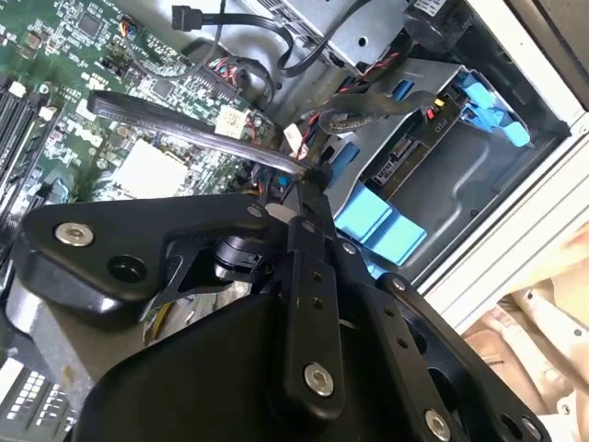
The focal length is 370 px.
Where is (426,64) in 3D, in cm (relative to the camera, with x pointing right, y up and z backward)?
(7.1, 8.3, -19.4)

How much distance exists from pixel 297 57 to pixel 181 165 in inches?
5.05

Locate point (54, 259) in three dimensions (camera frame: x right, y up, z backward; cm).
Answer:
(-4.2, -0.7, -6.4)

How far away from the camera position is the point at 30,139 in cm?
25.8

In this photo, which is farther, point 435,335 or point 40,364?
point 435,335

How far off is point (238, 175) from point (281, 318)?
24.3cm

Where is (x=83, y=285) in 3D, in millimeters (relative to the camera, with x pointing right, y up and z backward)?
(-37, -12, -63)

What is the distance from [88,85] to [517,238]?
0.466 meters

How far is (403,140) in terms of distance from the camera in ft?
0.616

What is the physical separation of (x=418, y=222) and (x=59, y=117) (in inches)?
10.57

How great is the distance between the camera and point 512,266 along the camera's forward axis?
0.455 m

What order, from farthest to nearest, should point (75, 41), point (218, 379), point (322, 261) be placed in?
point (75, 41)
point (322, 261)
point (218, 379)

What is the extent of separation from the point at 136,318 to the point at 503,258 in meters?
0.475

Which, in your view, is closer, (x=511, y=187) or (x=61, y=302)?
(x=61, y=302)

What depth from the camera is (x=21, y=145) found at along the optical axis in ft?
0.846

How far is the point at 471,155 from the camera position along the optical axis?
0.235 m

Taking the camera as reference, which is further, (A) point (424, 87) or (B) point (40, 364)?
(A) point (424, 87)

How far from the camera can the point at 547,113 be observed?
0.176m

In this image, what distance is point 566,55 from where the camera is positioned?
0.522 feet

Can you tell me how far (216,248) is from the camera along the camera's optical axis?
106mm

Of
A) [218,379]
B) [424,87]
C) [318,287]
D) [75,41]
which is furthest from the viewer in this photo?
[75,41]

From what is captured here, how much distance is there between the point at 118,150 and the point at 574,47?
291 mm

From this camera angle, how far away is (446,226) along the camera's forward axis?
8.73 inches
